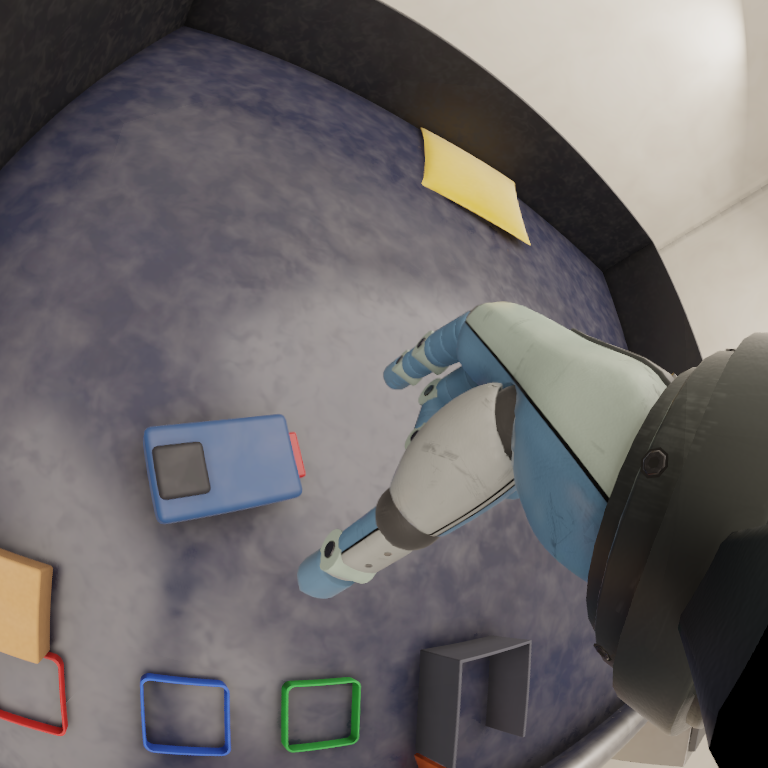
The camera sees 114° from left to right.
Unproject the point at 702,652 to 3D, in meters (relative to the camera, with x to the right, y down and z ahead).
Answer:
(0.019, 0.016, 0.013)

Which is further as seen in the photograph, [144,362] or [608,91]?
[608,91]

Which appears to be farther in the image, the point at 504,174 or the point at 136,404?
the point at 504,174

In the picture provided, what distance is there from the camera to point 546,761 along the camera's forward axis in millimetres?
430

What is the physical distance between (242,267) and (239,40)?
2.583 feet

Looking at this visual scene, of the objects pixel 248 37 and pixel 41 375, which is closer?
pixel 41 375

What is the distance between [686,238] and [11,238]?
331.2cm

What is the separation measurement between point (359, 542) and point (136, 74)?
0.893 m

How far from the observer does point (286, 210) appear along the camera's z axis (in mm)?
554

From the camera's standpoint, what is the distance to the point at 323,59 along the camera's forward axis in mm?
748

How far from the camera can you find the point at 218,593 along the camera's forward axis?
32.4cm

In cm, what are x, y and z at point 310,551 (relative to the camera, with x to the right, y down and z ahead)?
(-8.2, 18.6, 39.5)

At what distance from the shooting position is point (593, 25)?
1027 millimetres

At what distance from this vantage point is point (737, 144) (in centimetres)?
130.5

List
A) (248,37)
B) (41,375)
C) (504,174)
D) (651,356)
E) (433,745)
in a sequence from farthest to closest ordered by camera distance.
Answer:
1. (651,356)
2. (504,174)
3. (248,37)
4. (433,745)
5. (41,375)

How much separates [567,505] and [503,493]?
24mm

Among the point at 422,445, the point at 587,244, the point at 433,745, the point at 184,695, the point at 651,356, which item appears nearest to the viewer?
the point at 422,445

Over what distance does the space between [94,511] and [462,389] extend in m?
0.361

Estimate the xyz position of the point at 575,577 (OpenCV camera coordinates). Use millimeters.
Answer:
(380, 384, 633)

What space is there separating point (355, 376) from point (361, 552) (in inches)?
16.67

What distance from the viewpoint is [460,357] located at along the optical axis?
105 mm

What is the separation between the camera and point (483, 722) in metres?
0.411

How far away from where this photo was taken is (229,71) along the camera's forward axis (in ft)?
2.010
